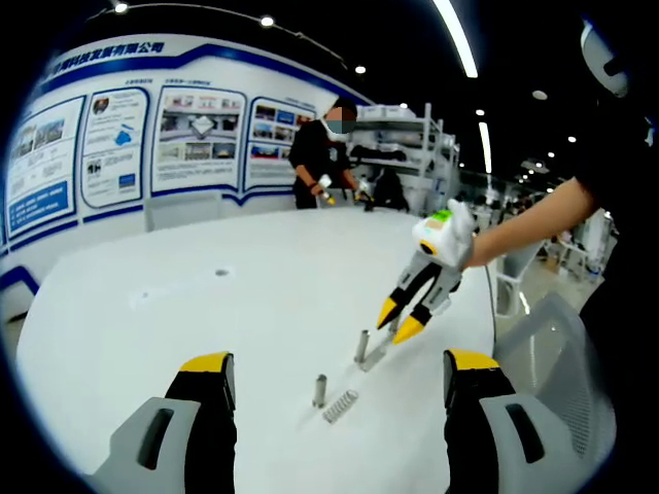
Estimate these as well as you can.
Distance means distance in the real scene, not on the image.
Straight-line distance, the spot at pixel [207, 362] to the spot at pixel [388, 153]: 2.59 meters.
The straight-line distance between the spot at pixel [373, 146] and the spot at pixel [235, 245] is 2.45 meters.
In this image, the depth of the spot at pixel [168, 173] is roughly 1.46 meters.
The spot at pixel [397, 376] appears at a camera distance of 0.27 meters.
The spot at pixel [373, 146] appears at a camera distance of 2.56 meters.
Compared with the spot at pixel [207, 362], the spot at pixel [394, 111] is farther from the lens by 2.12 meters.
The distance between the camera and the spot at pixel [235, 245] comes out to 0.68 meters.
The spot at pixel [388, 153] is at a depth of 2.29 meters.
